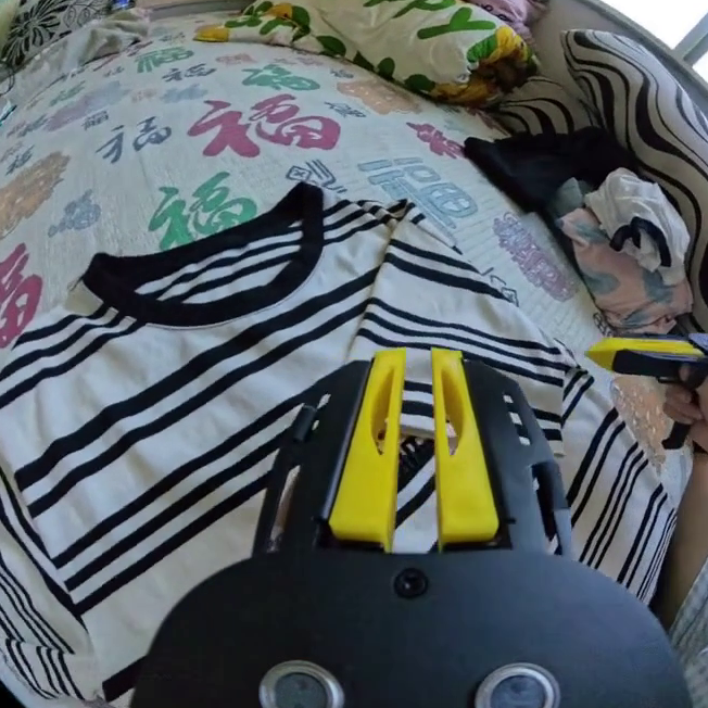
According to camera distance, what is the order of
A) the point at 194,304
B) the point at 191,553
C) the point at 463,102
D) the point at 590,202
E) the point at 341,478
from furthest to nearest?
the point at 463,102 → the point at 590,202 → the point at 194,304 → the point at 191,553 → the point at 341,478

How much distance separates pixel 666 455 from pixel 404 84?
3.395 ft

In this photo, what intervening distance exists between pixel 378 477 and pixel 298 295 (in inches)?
9.00

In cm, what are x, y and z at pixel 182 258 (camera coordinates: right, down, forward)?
(-16.8, -8.7, 26.6)

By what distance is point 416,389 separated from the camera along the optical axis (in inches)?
10.36

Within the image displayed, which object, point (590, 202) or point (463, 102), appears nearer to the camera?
point (590, 202)

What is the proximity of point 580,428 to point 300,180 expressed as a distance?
1.528ft

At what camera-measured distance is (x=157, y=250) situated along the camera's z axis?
0.879 ft

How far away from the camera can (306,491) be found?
0.238 ft

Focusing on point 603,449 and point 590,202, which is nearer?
point 603,449

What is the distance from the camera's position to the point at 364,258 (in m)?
0.317

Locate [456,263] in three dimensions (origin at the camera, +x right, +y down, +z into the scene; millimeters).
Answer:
(115, -104, 324)

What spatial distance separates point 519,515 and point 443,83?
0.904 m

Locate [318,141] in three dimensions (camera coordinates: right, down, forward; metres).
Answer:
(-0.067, -0.313, 0.394)

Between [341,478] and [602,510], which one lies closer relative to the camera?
[341,478]

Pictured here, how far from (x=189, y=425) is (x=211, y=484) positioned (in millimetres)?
47

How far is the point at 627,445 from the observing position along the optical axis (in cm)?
29.8

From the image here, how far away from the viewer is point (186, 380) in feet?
0.750

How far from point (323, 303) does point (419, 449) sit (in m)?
0.155

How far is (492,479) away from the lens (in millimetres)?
66

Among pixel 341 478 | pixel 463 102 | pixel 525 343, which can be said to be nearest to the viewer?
pixel 341 478

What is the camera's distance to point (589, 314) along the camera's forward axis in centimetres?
39.7

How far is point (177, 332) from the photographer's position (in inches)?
9.53
